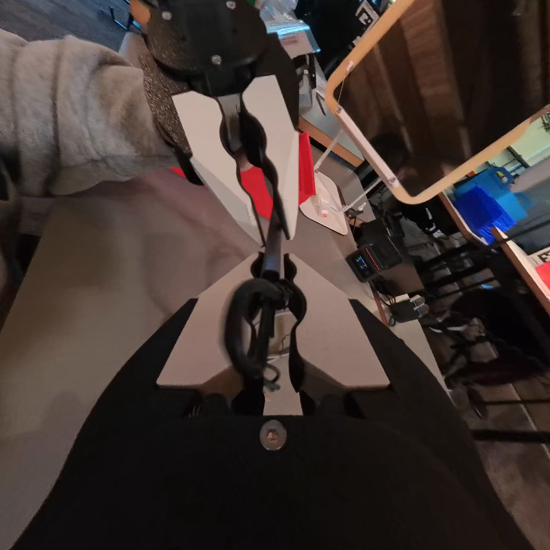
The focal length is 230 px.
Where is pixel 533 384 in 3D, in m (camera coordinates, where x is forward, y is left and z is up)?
(2.667, -2.988, -1.270)

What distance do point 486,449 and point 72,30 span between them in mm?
4100

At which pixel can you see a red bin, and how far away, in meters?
[306,166], 0.455 meters

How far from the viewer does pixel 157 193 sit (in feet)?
1.115

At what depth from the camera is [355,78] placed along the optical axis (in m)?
0.480

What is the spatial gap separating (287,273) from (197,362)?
6.8 centimetres

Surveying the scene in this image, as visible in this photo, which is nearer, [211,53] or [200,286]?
[211,53]

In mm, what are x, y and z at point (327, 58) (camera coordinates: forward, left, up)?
(2091, -479, 1961)

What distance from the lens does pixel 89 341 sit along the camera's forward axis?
221 millimetres

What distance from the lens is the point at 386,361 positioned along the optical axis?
7.1cm

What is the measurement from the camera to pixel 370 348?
2.94 inches

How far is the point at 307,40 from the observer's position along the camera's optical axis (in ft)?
2.044

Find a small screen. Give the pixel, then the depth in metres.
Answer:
(361,262), 0.532 metres

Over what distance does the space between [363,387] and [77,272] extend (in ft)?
0.959

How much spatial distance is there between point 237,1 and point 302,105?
72.1cm

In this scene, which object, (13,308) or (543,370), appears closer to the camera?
(13,308)

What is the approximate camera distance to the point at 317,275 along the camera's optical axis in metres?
0.111

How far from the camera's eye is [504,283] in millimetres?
1323

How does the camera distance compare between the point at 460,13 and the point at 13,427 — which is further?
the point at 460,13

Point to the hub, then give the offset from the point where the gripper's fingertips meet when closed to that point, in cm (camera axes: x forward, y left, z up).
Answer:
[272,253], offset (-4.1, 0.1, -0.3)
